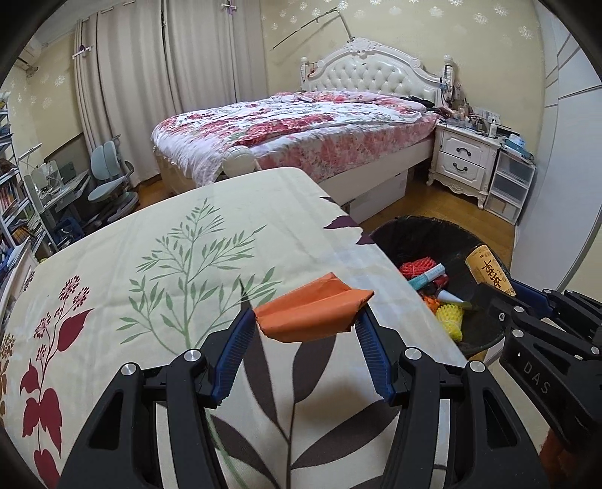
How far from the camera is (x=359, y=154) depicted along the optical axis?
944 mm

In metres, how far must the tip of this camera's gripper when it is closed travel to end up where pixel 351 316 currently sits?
0.041

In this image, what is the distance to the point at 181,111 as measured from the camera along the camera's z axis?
6.899 feet

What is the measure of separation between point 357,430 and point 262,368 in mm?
81

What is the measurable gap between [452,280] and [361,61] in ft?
8.121

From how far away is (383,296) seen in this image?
0.198m

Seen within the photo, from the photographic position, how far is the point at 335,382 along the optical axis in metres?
0.142

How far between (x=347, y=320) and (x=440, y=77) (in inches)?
91.36

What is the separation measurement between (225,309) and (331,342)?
0.313 feet

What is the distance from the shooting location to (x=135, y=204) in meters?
1.873

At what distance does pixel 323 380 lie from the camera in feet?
0.469

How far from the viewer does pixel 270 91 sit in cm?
273.9

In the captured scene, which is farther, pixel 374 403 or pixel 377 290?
pixel 377 290

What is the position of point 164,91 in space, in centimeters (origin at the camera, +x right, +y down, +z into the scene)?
(-159.4, -186.2, 181.3)

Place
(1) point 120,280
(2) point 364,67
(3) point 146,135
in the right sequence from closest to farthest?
(1) point 120,280
(2) point 364,67
(3) point 146,135

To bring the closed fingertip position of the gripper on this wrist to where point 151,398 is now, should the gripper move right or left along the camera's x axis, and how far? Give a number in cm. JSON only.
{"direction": "left", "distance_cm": 5.2}

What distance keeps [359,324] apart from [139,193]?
2.899 meters

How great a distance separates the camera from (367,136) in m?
0.918

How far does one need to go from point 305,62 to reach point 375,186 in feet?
7.740

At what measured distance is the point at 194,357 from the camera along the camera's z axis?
2.67 inches

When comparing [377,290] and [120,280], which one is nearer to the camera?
[377,290]

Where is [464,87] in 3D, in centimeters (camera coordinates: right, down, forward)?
(140.9, -144.6, 123.1)

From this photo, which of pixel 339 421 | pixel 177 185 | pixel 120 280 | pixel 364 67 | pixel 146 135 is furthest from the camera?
pixel 146 135

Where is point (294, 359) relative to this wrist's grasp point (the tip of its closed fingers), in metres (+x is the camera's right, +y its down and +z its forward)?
(-0.006, 0.043, 0.026)

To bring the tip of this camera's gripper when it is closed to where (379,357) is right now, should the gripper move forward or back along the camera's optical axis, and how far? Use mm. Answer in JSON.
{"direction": "back", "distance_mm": 57}

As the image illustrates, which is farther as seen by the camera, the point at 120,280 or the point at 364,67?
the point at 364,67

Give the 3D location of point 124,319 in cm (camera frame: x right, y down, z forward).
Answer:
(-18.7, 7.0, 18.2)
